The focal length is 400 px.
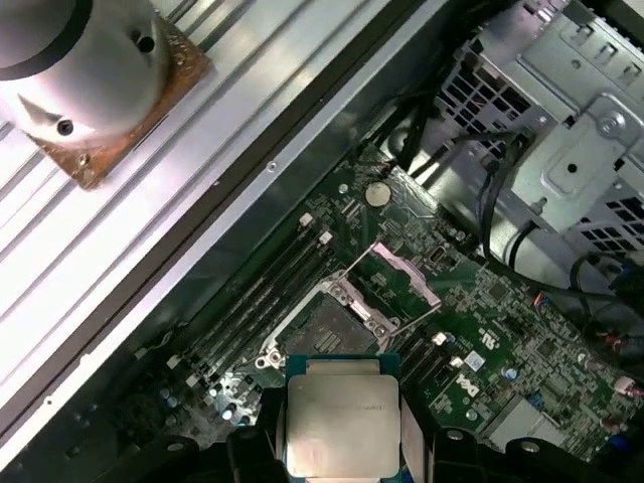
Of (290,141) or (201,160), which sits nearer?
(290,141)

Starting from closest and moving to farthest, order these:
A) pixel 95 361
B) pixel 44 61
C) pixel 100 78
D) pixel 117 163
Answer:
pixel 95 361
pixel 44 61
pixel 100 78
pixel 117 163

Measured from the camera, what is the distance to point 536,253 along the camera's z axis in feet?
1.09

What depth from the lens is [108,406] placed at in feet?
0.91

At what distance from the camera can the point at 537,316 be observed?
0.31m

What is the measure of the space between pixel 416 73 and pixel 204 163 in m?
0.19

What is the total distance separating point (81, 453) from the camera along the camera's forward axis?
23.3 centimetres

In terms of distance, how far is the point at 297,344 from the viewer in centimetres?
31.1

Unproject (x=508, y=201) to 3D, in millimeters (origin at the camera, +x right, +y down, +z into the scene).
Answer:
(159, -37, 336)

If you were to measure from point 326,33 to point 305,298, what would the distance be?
0.774ft

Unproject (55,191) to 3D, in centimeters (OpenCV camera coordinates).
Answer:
(-23.2, -4.7, 34.7)

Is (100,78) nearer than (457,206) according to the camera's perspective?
Yes

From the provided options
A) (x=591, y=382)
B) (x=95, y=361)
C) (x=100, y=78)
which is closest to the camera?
(x=95, y=361)

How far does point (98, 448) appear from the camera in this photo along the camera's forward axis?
0.25 meters

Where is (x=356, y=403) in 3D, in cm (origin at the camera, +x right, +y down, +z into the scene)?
(1.4, 5.9, 15.0)

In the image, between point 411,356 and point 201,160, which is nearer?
point 411,356

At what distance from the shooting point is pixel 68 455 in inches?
8.79

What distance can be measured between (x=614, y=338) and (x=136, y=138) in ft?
1.38

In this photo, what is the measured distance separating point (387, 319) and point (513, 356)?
10.4 centimetres

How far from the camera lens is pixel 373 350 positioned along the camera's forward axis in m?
0.31

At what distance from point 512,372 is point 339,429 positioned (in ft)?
0.70

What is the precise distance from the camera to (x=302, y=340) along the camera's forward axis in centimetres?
31.2

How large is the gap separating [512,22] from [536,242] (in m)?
0.17
